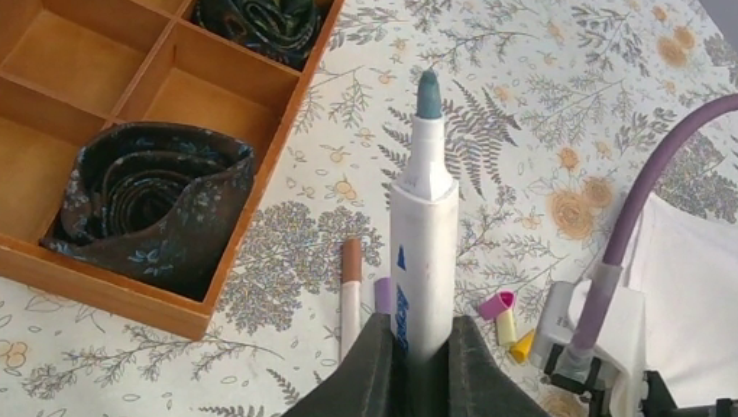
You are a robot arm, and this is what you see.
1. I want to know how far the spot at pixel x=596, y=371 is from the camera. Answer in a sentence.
Along the camera's viewing axis, the spot at pixel x=596, y=371 is 10.4 inches out.
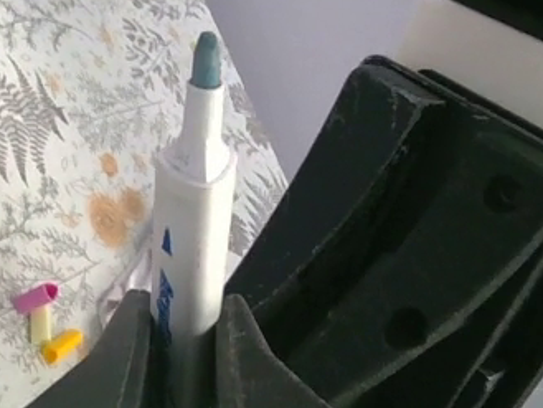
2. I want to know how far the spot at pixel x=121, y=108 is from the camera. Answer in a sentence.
Along the camera's viewing axis, the spot at pixel x=121, y=108 is 25.0 inches out.
